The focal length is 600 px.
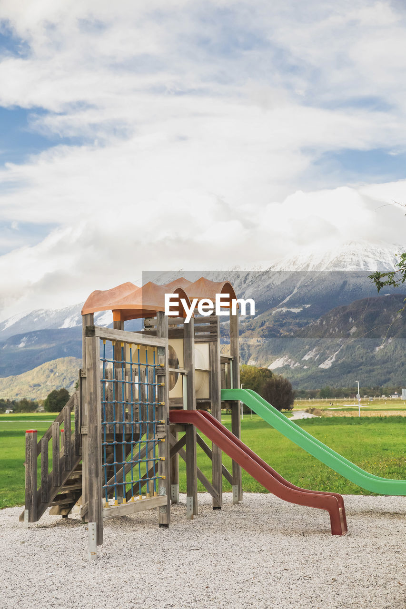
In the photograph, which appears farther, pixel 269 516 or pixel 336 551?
pixel 269 516

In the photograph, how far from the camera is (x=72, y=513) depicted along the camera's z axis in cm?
977

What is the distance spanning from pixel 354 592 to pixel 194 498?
3.84 m

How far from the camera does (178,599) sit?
201 inches

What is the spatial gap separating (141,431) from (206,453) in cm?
214

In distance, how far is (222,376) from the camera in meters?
10.5

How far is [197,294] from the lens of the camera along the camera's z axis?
9.91 metres

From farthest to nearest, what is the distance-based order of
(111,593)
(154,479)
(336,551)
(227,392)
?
(227,392) > (154,479) > (336,551) > (111,593)

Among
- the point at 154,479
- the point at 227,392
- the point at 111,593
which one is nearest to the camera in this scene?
the point at 111,593

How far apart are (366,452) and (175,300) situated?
17.7 metres

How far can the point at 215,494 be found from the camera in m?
9.38

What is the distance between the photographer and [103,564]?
6.20m

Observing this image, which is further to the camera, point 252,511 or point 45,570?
point 252,511

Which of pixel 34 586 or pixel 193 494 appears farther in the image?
pixel 193 494

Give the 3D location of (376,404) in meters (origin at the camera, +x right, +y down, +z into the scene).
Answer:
(22.84, 13.15, 79.19)

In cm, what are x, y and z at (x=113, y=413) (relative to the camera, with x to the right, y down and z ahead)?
(-111, 136, 752)

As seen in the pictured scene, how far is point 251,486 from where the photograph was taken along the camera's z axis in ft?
42.0

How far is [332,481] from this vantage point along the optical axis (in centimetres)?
1402

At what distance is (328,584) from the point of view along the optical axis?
17.6 ft

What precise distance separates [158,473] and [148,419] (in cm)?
79

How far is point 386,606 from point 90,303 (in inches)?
234

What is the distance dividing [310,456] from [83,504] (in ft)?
49.8

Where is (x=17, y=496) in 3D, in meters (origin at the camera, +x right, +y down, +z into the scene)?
(-3.98, 4.14, 12.92)
